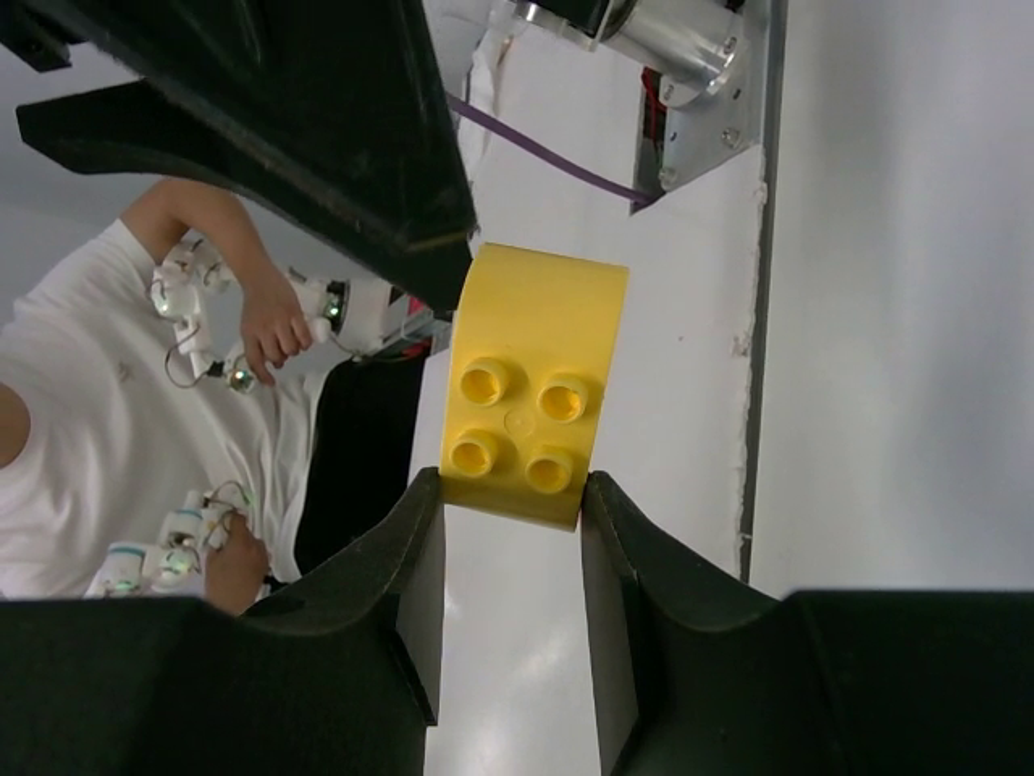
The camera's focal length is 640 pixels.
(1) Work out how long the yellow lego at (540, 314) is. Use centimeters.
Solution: Approximately 5.5 cm.
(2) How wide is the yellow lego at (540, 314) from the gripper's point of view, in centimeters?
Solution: roughly 3.0 cm
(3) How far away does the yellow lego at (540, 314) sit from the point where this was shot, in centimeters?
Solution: The yellow lego at (540, 314) sits about 12.3 cm away.
